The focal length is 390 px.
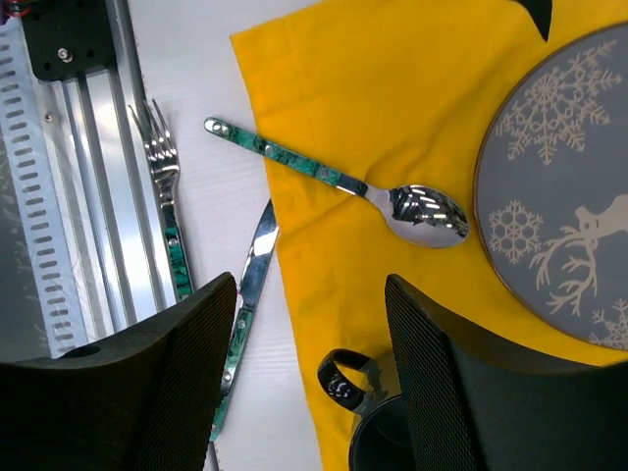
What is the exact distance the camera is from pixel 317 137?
29.0 centimetres

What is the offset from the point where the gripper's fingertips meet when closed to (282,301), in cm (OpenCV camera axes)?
(-2.4, 3.5, 15.7)

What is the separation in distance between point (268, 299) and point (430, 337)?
22.8 cm

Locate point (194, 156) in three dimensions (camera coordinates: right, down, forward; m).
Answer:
(-0.097, -0.063, 0.309)

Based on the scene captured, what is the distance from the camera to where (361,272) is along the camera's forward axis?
0.29 metres

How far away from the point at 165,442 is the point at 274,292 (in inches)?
8.89

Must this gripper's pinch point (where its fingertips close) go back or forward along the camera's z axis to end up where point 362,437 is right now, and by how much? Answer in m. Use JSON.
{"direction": "forward", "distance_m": 0.076}

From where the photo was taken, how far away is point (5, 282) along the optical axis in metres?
0.34

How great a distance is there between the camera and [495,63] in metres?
0.27

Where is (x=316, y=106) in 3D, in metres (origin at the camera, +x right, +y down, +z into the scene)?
(0.001, -0.096, 0.287)

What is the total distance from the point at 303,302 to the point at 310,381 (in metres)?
0.06

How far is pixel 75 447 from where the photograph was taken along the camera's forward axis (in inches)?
2.22

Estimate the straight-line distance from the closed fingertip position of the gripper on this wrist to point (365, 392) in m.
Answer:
0.11

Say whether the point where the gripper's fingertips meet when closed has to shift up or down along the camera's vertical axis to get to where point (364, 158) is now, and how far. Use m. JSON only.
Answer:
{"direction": "up", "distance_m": 0.075}

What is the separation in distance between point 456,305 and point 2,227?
0.39 m

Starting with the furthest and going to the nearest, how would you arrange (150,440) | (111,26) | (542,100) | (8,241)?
(8,241) → (111,26) → (542,100) → (150,440)

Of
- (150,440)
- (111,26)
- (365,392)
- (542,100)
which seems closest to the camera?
(150,440)

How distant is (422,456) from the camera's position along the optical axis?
3.88 inches

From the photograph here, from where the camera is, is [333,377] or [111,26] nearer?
[333,377]

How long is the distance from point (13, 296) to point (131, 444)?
357mm

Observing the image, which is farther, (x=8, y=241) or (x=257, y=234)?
(x=8, y=241)

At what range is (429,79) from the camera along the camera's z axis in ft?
0.90

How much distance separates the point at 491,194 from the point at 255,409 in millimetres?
247

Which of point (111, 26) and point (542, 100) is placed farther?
point (111, 26)

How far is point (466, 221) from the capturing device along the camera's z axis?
0.862 feet

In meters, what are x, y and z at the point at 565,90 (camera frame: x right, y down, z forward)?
(0.168, -0.097, 0.256)

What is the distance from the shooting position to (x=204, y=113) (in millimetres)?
306
